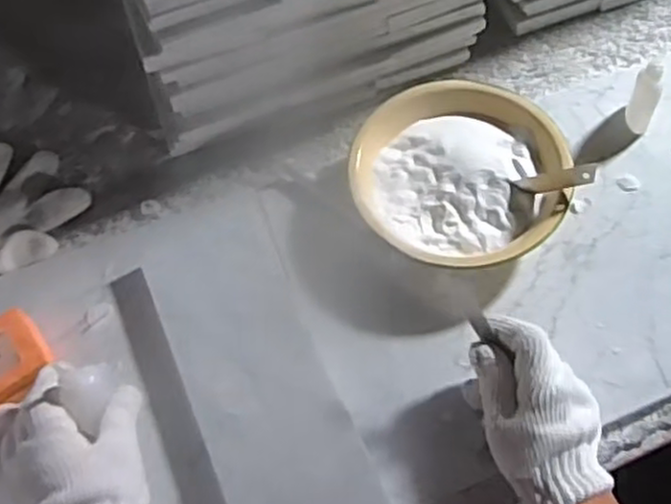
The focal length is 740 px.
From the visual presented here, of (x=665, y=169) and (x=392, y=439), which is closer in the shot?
(x=392, y=439)

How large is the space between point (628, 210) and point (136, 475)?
1.463ft

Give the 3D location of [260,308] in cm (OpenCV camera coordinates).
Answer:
(-5.7, 4.3, 60.1)

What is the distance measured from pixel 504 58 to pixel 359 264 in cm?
28.1

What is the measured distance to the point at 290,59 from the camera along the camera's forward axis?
2.149 ft

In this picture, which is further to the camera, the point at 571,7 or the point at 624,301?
the point at 571,7

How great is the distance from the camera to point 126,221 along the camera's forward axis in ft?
2.261

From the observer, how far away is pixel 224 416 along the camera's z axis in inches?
22.18

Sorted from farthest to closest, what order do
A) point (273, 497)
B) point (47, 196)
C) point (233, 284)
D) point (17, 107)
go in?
point (17, 107), point (47, 196), point (233, 284), point (273, 497)

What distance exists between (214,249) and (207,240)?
0.045 ft

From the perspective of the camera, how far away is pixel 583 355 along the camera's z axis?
578 mm

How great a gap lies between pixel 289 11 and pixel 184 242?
21.2 centimetres

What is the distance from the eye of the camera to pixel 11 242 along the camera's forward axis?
0.664m

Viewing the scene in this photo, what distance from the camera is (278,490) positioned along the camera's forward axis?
0.542m

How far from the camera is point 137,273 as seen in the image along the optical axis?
0.634 meters

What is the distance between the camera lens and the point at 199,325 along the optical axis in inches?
23.35

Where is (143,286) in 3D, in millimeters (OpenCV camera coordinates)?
(-154, 26, 630)

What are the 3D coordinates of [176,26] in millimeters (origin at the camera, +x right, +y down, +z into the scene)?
(-121, -176, 578)

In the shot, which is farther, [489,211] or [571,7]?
[571,7]

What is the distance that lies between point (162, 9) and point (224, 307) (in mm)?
233

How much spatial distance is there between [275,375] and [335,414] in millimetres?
55

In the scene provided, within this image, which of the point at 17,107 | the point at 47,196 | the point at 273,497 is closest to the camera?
the point at 273,497

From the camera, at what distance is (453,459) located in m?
0.541
